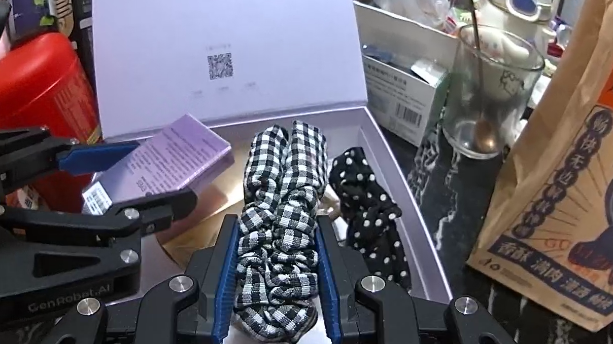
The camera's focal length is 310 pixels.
Question: Toward which side of the frame must the lilac gift box seen at x=225, y=20 be moved to get to the black polka-dot scrunchie seen at x=369, y=210? Say left or right.
Answer: right

Question: In image coordinates, must the lilac gift box seen at x=225, y=20 move up or down to reach the black polka-dot scrunchie seen at x=369, y=210?
Answer: down

Question: As the frame is displayed, does the lilac gift box seen at x=225, y=20 sit down or up from the checked scrunchie seen at x=284, y=174?
Answer: up

Question: Depth from the camera, the lilac gift box seen at x=225, y=20 as reference: is the checked scrunchie seen at x=284, y=174 farther or closer?
Answer: closer

